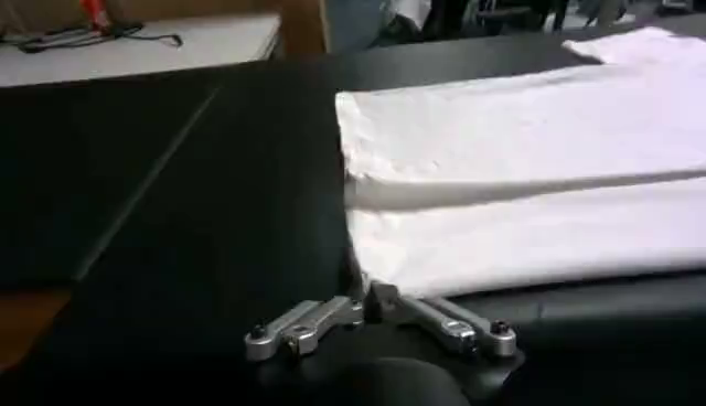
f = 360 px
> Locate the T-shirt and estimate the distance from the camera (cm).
[517, 166], 30.1 centimeters
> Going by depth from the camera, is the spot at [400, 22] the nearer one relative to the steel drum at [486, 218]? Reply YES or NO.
Steel drum not found.
